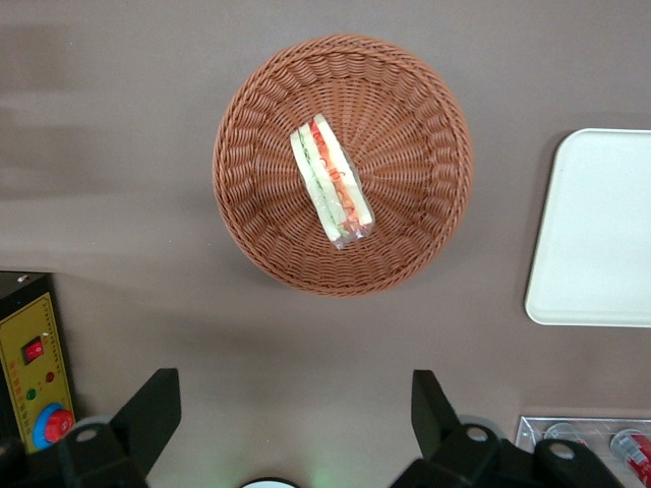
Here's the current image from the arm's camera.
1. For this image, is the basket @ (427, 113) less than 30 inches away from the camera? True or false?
True
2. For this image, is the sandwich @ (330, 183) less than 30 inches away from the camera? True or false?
True
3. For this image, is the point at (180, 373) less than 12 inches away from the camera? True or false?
False
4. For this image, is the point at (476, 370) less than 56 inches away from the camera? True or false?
True
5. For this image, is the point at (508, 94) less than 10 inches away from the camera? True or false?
False
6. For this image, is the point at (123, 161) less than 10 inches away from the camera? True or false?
False
